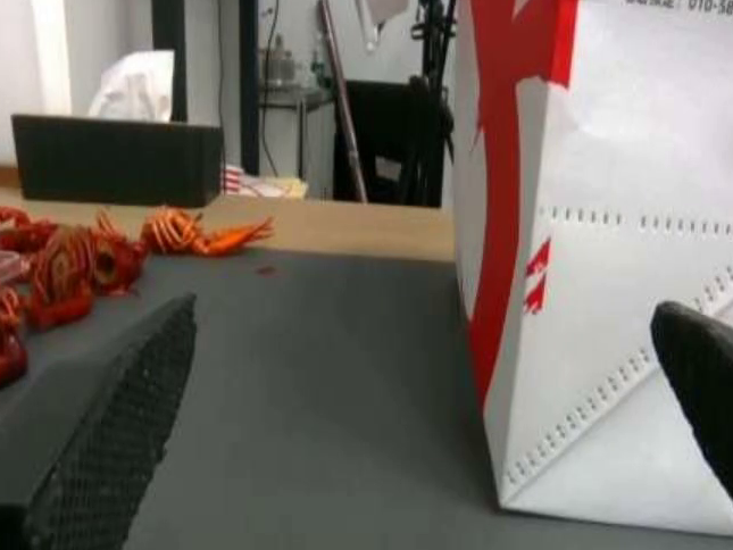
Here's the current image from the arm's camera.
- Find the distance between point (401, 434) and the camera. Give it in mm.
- I'd say 277 millimetres.
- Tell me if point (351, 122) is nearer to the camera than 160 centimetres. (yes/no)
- No.
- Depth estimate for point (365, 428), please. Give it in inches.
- 11.1 inches, roughly.
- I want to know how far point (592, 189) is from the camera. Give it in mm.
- Close to 200 millimetres.
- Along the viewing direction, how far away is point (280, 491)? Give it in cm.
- Close to 23.7 centimetres.
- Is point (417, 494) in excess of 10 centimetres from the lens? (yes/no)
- Yes.
